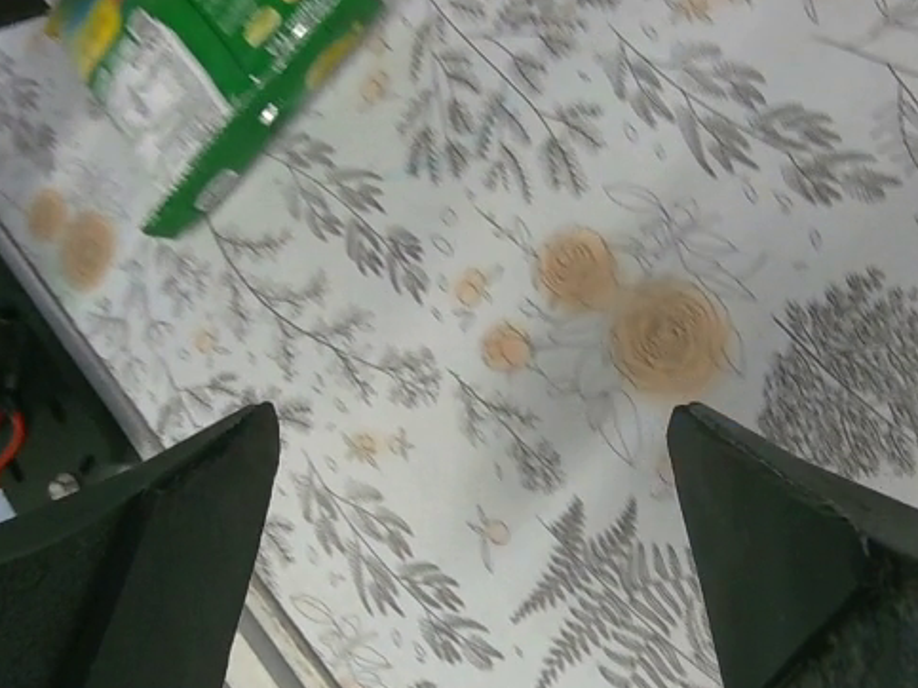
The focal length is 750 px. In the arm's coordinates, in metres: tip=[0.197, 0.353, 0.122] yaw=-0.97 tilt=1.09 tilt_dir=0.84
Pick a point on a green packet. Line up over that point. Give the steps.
Green packet: pixel (200, 31)
Going straight down, the gripper lands at: (620, 433)
Error right in the image ≈ -0.172 m
Error up in the image ≈ 0.176 m
Image right, in the arm's axes = (cos(yaw), sin(yaw)) = (cos(-0.97), sin(-0.97)) = (0.565, -0.825)
Image up, in the arm's axes = (-sin(yaw), cos(yaw)) = (0.825, 0.565)
Move = error right × image right + error up × image up = -0.172 × (0.565, -0.825) + 0.176 × (0.825, 0.565) = (0.048, 0.241) m
Goal = tip + move = (0.197, 0.353) + (0.048, 0.241) = (0.245, 0.594) m
Length of the move = √(0.048² + 0.241²) = 0.246 m
Lined up already (within 0.02 m)? 0.246 ≥ 0.02, so no
